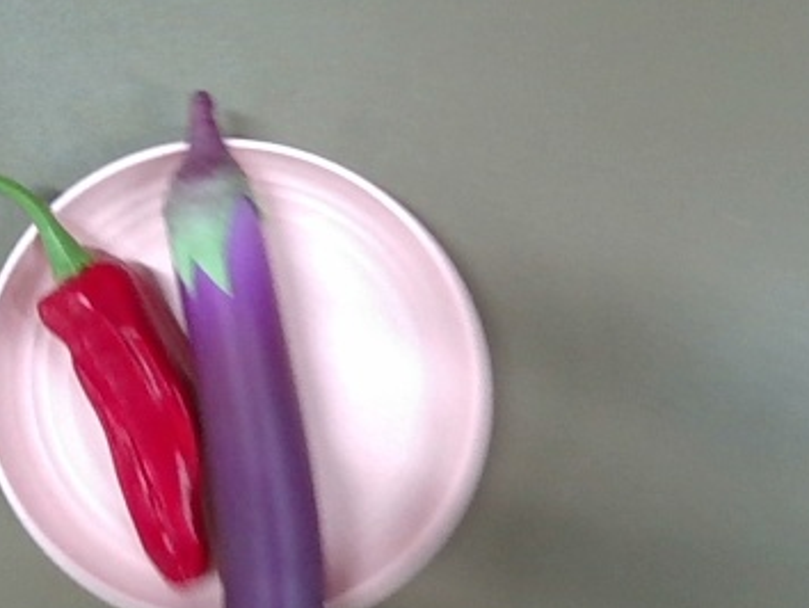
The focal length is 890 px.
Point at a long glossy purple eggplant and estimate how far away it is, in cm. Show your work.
Location: (257, 451)
Endpoints: (204, 433), (299, 421)
Size in the image = sqrt((299 - 204)^2 + (433 - 421)^2) = 96 px
Real size ≈ 3.6 cm
Depth = focal length * real size / size in the image = 890 * 3.6 / 96 = 33.4 cm
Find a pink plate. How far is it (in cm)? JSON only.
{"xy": [387, 348], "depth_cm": 37.7}
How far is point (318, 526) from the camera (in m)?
0.351
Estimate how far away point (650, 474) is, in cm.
40.3
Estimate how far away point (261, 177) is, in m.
0.353
